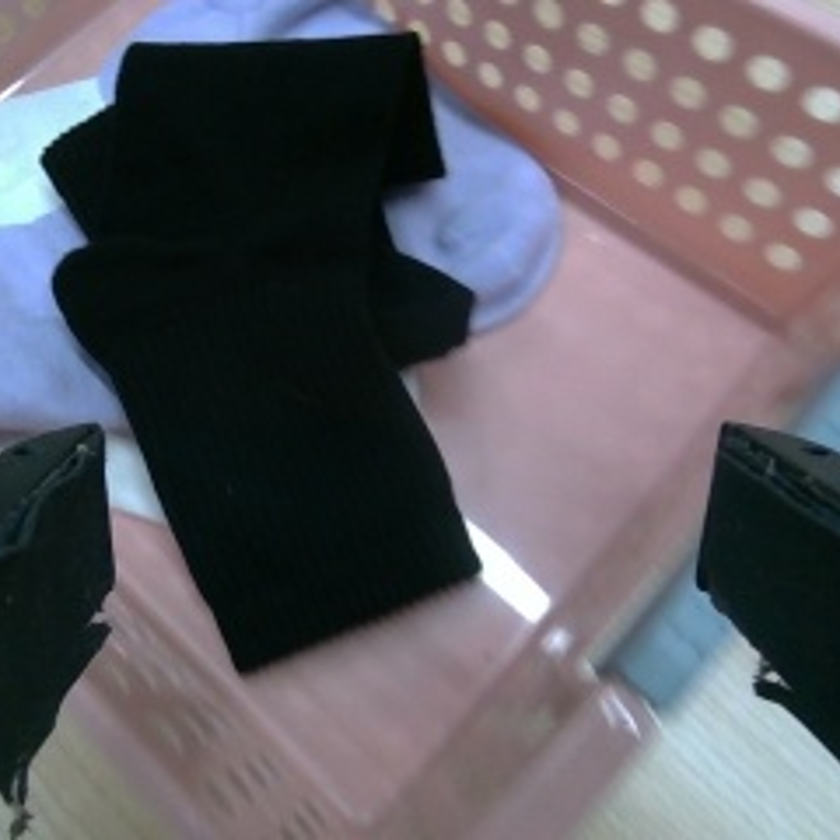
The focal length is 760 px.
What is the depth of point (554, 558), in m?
0.211
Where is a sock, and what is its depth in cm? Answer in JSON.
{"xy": [211, 302], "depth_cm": 21.2}
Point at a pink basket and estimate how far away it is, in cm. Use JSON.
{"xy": [789, 176], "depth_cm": 19.4}
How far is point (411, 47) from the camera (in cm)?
20.6
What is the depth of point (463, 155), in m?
0.251
